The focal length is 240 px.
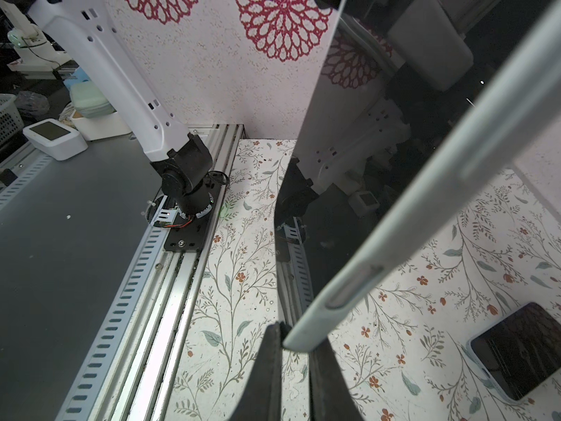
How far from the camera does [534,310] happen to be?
33.8cm

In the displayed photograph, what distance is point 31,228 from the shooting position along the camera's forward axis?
51.1 centimetres

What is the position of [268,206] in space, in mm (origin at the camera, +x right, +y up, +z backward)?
(-25, 10, -513)

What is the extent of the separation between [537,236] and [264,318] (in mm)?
548

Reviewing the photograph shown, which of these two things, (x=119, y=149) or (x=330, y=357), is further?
(x=119, y=149)

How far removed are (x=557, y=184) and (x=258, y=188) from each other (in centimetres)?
67.5

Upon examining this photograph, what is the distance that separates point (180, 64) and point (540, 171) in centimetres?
92.4

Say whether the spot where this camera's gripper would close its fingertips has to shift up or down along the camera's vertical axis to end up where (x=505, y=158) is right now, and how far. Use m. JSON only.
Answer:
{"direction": "up", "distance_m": 0.054}

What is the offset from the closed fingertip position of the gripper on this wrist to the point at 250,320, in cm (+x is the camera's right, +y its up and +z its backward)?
(-5.0, -11.0, -27.6)

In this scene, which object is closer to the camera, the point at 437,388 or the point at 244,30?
the point at 437,388

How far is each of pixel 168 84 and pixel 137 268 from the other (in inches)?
18.55

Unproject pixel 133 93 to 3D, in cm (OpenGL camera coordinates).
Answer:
(-20.0, 15.1, -33.5)

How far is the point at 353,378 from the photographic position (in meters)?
0.316

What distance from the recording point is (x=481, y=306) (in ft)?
1.177

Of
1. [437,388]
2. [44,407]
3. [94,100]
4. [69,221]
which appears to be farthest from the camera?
[94,100]

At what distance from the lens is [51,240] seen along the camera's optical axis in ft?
1.607

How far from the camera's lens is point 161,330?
373mm

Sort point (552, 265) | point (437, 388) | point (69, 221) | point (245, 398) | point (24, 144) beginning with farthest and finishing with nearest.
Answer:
point (24, 144) → point (69, 221) → point (552, 265) → point (437, 388) → point (245, 398)

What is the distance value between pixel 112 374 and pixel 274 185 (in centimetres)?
39.9

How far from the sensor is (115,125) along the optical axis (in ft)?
2.198

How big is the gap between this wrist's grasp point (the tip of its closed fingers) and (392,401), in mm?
305

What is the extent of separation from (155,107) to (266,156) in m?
0.299

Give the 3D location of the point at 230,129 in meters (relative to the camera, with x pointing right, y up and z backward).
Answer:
(-0.145, 0.226, -0.704)

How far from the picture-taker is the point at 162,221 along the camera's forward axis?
19.71 inches

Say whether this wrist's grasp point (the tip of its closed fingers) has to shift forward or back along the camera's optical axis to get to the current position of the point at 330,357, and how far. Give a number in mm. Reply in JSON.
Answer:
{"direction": "back", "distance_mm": 22}

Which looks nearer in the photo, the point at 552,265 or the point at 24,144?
the point at 552,265

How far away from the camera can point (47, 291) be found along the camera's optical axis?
1.395 feet
